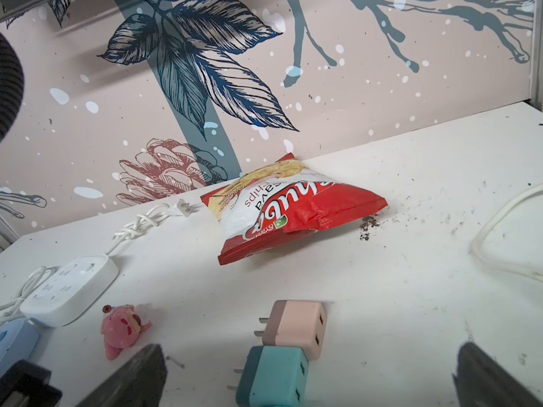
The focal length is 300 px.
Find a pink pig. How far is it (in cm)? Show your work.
Position in the image: (123, 327)
Edge pixels: (105, 317), (132, 344)
Size in the image = sqrt((132 - 105)**2 + (344 - 317)**2) = 38 px
True size ~ 4.1 cm
Depth = focal length * true size / size in the image = 300 * 4.1 / 38 = 32.4 cm
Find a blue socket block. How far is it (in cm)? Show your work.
Position in the image: (272, 385)
Edge pixels: (241, 380), (306, 383)
Size in the image = sqrt((306 - 241)**2 + (383 - 380)**2) = 65 px
True size ~ 4.9 cm
Depth = focal length * true size / size in the image = 300 * 4.9 / 65 = 22.6 cm
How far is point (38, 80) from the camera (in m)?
0.56
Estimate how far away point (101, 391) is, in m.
0.07
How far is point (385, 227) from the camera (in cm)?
34.7
